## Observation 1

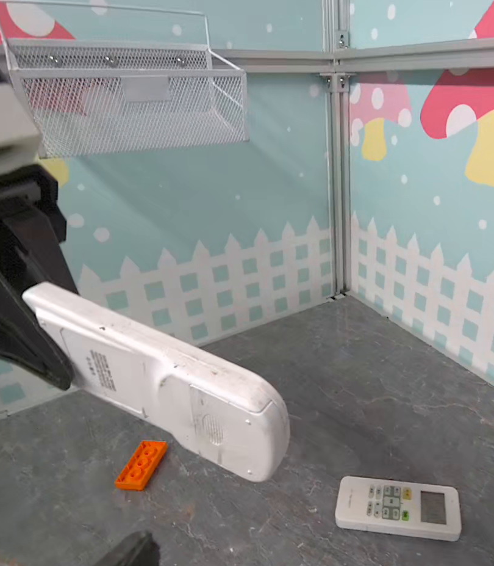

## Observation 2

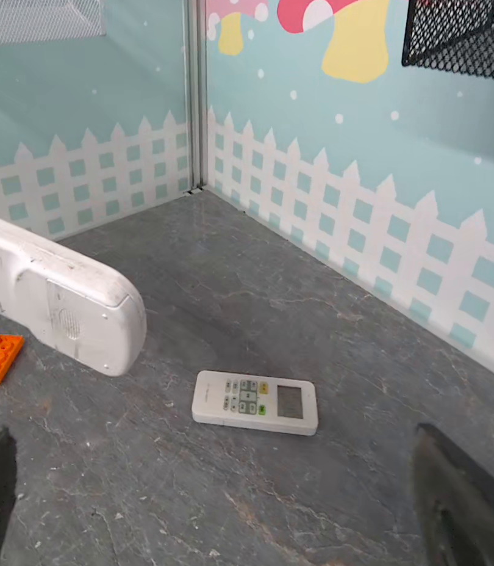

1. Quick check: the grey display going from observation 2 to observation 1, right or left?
right
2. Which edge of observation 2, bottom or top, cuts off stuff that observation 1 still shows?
top
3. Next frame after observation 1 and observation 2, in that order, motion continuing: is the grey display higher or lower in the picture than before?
higher
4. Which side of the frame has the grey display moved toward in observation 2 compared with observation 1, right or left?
left
